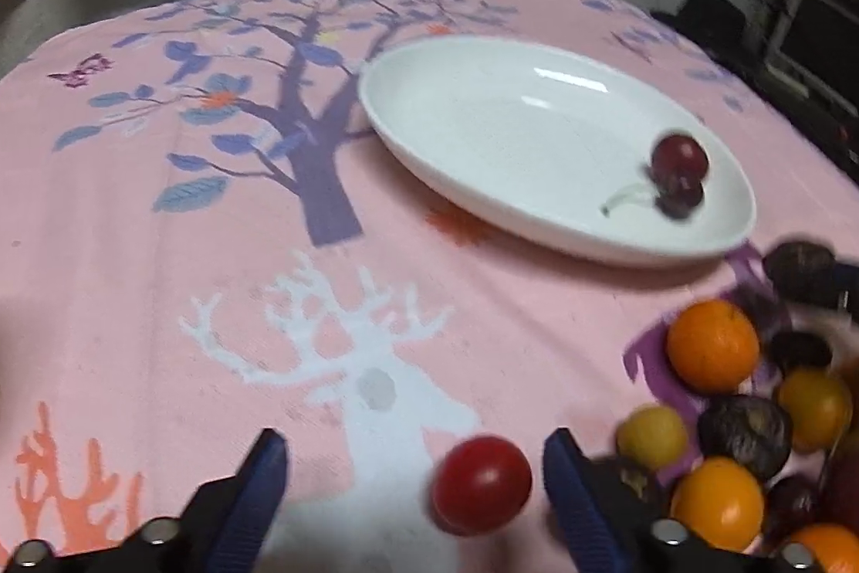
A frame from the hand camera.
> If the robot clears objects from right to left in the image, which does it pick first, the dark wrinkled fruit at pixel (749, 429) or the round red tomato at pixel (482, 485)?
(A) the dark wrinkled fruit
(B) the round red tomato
(A) the dark wrinkled fruit
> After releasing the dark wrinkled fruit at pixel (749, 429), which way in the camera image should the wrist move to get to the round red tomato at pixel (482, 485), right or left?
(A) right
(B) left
(B) left
